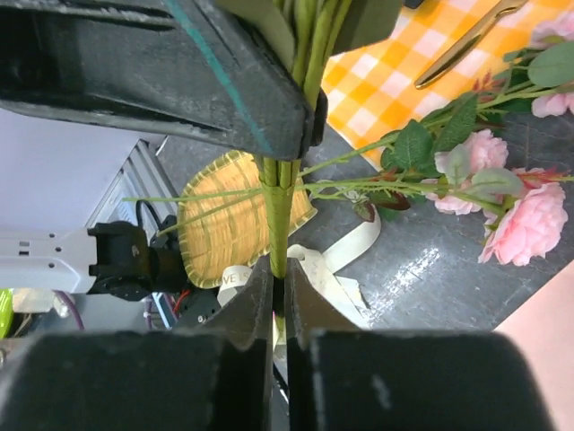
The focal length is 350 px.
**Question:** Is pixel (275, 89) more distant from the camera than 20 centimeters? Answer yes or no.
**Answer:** no

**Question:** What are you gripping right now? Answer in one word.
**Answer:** Stems

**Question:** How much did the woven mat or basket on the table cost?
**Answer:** I can't tell what the woven item cost just from looking at it.

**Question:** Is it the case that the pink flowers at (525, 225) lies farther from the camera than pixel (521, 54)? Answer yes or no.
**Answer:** no

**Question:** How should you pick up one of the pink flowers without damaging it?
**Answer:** Grip it gently by the stem and avoid squeezing the petals.

